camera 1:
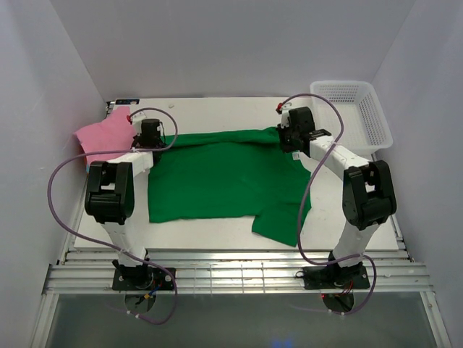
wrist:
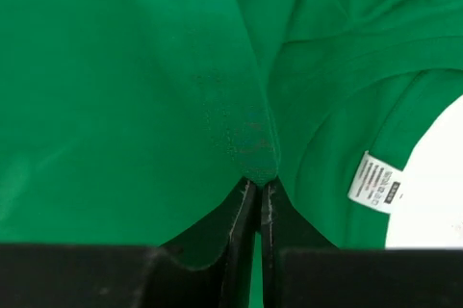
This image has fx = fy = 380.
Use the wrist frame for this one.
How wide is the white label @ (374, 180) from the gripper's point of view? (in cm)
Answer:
Approximately 2.7 centimeters
